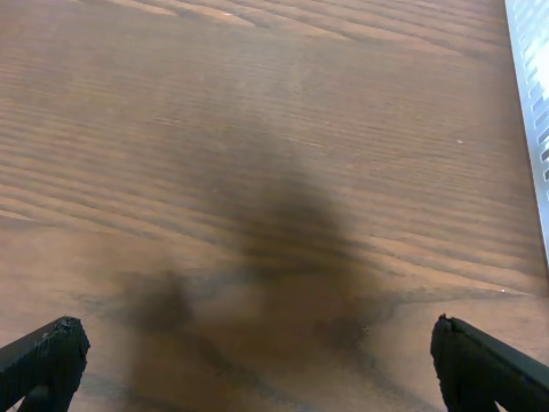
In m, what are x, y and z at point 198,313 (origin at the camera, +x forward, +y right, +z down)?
(0.184, -0.038, 0.053)

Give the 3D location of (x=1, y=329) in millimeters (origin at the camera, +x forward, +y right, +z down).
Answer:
(170, -131, 59)

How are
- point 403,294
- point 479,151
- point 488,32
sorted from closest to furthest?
1. point 403,294
2. point 479,151
3. point 488,32

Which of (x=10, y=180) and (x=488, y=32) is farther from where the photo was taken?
(x=488, y=32)

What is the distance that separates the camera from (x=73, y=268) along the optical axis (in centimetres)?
18.6

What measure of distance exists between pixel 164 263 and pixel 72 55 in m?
0.169

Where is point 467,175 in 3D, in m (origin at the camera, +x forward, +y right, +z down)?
(0.239, 0.121, -0.019)

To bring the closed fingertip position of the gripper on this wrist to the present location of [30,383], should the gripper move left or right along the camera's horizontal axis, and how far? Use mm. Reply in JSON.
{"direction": "left", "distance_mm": 43}

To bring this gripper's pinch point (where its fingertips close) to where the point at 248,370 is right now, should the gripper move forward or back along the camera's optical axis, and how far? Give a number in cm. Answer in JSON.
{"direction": "forward", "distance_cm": 8.0}

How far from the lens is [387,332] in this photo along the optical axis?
19.0cm

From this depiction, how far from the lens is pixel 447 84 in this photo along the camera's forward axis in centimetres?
27.4

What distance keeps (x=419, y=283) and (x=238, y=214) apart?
0.105 metres

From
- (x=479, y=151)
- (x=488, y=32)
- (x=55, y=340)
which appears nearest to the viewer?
(x=55, y=340)

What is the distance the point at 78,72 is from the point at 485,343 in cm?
27.0

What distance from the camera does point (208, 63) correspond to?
0.853 ft

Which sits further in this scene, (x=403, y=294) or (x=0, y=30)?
(x=0, y=30)

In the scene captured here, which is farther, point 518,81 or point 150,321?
point 518,81

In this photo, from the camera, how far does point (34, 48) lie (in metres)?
0.251

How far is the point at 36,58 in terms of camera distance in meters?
0.246

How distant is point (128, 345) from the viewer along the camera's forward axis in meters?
0.173

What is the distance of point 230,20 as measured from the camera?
0.282 meters

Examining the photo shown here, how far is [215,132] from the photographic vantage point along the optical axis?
0.234 meters

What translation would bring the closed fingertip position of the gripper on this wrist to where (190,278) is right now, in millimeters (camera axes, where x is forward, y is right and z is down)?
(96, -38, 4)

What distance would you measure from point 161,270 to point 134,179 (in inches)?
2.31

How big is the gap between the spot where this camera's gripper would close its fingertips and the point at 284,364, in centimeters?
9.3

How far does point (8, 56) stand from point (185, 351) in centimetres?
23.4

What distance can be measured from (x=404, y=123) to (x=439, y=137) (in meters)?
0.025
